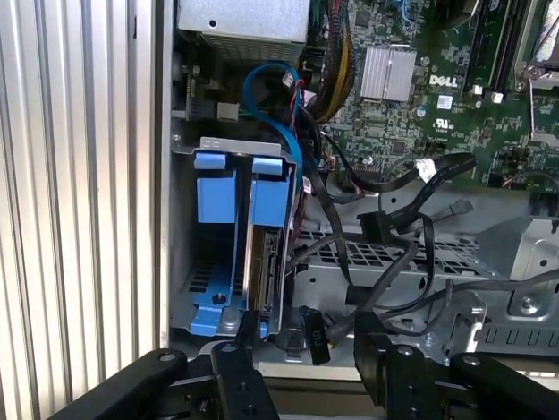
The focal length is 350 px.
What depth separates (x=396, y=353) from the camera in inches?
4.01

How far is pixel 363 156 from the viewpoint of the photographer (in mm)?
333

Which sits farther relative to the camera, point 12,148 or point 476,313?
point 12,148

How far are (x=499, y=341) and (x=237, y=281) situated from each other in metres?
0.23

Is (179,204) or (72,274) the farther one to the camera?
(72,274)

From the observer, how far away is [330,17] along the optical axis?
232mm

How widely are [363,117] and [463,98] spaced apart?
0.308 ft

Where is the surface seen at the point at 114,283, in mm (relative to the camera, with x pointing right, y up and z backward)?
(-180, -80, -381)

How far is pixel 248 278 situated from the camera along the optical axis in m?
0.22

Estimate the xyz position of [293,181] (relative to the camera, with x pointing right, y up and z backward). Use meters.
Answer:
(0.008, 0.016, -0.204)

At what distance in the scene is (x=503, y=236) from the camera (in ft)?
0.97

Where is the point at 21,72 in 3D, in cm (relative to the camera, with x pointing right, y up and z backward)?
(-23.8, 12.6, -32.1)

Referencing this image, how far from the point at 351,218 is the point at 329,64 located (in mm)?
166

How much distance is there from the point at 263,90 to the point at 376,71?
111 millimetres

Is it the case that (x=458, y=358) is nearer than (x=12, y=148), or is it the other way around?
(x=458, y=358)

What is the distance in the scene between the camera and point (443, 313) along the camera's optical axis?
0.778 feet

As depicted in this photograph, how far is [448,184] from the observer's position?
350 millimetres

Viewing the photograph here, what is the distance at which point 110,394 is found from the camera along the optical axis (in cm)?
8.4

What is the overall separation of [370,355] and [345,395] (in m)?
0.13

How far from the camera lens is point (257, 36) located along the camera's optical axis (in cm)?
17.1

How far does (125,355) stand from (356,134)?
0.35m

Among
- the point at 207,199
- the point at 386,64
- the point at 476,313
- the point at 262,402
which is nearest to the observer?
the point at 262,402

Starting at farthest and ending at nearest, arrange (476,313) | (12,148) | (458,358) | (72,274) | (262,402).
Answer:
(72,274) → (12,148) → (476,313) → (458,358) → (262,402)
